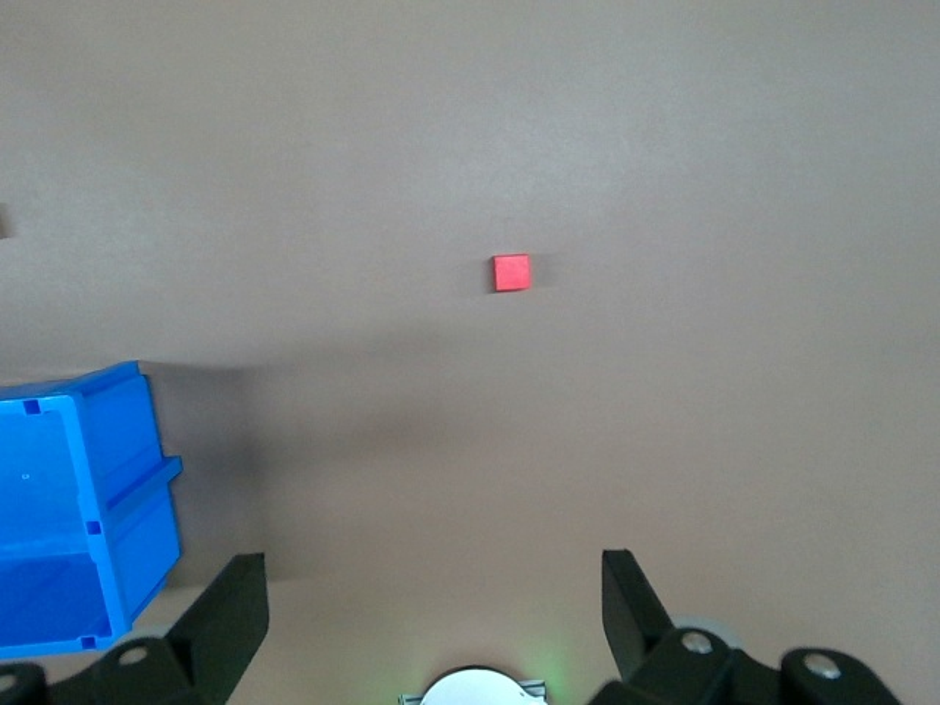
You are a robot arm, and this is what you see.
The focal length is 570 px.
> Measure how far the small red cube is from the gripper's fingertips. Report lengths in cm. Format: JSON
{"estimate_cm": 45}
